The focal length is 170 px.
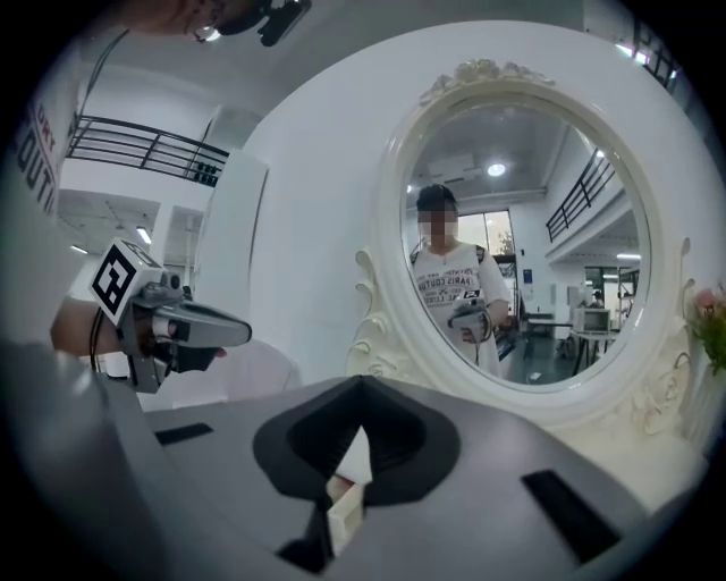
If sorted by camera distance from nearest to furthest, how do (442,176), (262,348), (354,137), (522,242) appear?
(522,242) < (442,176) < (354,137) < (262,348)

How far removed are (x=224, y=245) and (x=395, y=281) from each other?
2.849ft

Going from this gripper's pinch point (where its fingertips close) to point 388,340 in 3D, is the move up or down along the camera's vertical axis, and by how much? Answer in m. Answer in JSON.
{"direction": "down", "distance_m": 0.030}

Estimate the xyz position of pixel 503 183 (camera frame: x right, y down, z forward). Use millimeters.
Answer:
(245, -194, 224)

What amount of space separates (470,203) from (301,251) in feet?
1.546

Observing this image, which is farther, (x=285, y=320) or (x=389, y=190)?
(x=285, y=320)

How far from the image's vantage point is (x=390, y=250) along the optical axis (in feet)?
0.899

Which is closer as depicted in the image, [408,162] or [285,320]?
[408,162]

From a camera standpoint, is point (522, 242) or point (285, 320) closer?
point (522, 242)

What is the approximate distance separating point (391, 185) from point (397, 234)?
96 mm

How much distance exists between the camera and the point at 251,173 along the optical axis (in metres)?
0.745

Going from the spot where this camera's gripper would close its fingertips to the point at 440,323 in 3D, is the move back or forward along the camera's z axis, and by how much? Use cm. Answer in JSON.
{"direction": "forward", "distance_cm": 15.3}

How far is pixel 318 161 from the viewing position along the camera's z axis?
0.516 meters

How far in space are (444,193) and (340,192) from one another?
0.921 feet

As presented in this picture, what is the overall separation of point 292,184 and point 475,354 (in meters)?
0.817

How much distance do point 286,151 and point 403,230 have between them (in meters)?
0.913

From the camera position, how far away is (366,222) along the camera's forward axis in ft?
1.222

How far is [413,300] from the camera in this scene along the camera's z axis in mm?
257

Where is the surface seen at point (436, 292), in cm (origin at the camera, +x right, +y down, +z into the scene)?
(11.6, 0.0, 27.0)

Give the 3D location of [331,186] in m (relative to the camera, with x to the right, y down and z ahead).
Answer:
(-0.101, -0.314, 0.456)

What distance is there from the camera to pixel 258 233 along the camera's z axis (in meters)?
0.770

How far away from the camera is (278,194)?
0.676 m

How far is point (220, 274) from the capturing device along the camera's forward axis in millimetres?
668

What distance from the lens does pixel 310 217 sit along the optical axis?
50.4cm

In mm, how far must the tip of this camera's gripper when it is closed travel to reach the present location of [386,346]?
188

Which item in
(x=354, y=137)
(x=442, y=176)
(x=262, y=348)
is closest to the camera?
(x=442, y=176)

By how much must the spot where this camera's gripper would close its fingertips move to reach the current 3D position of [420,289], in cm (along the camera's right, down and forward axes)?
(9.7, -5.7, 16.8)
